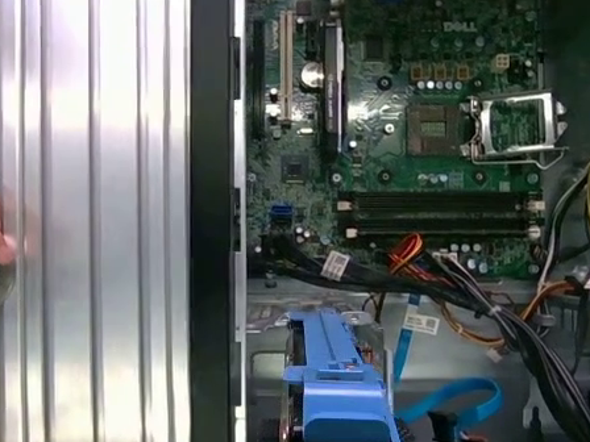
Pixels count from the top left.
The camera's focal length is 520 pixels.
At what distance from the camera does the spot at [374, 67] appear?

Approx. 42.0 centimetres

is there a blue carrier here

Yes

